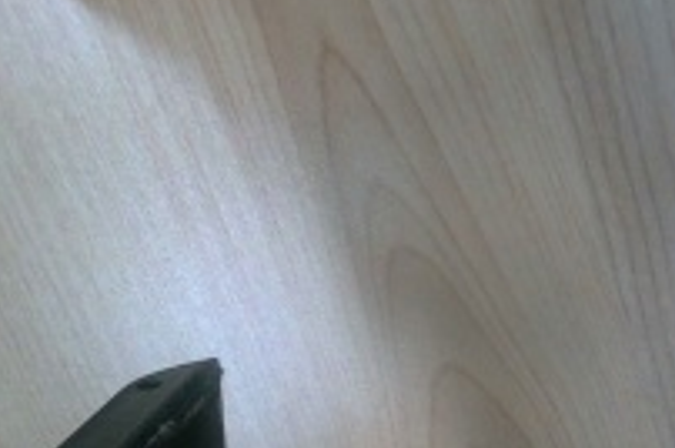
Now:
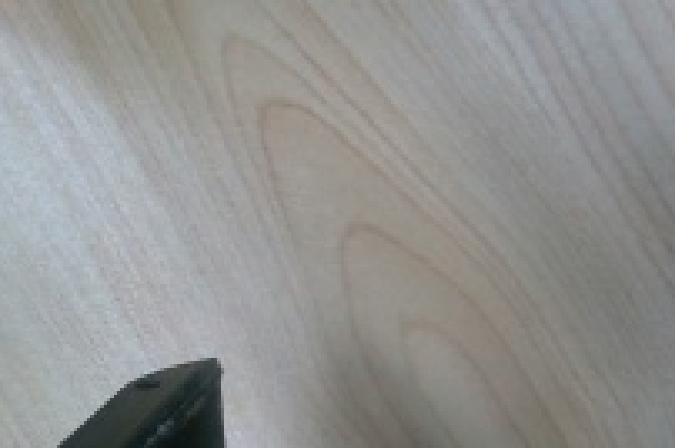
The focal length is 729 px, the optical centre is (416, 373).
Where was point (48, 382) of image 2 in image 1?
hidden
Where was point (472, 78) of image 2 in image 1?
[573, 264]
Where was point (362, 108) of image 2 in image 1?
[476, 270]
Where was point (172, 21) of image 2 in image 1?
[328, 157]
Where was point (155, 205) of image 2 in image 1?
[288, 315]
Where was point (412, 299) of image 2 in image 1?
[482, 431]
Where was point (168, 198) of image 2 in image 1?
[300, 311]
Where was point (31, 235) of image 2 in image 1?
[180, 318]
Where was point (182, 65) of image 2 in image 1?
[330, 199]
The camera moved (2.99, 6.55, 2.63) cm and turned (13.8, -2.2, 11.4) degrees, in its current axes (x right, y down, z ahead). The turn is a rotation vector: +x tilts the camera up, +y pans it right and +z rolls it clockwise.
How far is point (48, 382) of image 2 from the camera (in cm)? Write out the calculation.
Same point in image 1: hidden, so can't triangulate
Depth by eye ≈ 14.2 cm
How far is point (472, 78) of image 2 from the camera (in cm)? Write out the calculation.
Same point in image 1: (573, 264)
Lens distortion: small
Without the rotation = (573, 264) rotated by (-13.8, 2.2, -11.4) degrees = (593, 408)
Parallax in y = 408 - 78 = 330 px
Pixels from centre = 408 - 373 = 35 px
Depth = (focal length · move down - pixels from centre · move ahead) / parallax = (729 · 6.55 - 35 · 2.63) / 330 = (4774.95 - 92.05) / 330 = 4682.9 / 330 = 14.2 cm
